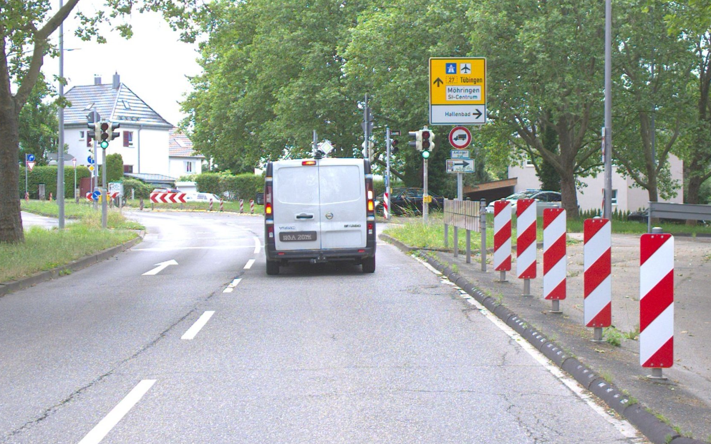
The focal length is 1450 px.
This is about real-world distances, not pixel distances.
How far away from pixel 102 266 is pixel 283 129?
49.6 meters

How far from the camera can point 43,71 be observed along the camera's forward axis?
31.6m

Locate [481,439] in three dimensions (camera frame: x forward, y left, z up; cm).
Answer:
(884, -77, -131)

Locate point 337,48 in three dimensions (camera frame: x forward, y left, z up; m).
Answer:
(72.38, 0.91, 8.61)

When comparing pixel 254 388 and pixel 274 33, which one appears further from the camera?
pixel 274 33

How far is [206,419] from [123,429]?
638 millimetres

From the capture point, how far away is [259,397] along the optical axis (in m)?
10.7

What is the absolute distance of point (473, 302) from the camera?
18648mm

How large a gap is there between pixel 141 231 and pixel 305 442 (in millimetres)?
32762

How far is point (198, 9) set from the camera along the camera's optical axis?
37042 mm

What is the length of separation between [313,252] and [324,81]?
163ft

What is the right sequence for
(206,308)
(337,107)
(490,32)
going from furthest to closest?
(337,107)
(490,32)
(206,308)

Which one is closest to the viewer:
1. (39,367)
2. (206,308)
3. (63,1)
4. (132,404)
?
(132,404)

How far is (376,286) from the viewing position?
2156 cm

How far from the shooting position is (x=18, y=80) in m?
30.8

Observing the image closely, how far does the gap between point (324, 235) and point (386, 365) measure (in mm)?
10975

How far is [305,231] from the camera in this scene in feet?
76.6

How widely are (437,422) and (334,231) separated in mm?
14042

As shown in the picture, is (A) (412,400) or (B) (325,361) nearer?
(A) (412,400)

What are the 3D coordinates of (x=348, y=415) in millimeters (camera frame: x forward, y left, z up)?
(9826, 46, -1296)

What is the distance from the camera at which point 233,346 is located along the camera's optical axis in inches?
553

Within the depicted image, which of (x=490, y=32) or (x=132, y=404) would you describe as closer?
(x=132, y=404)

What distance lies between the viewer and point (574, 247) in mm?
15932
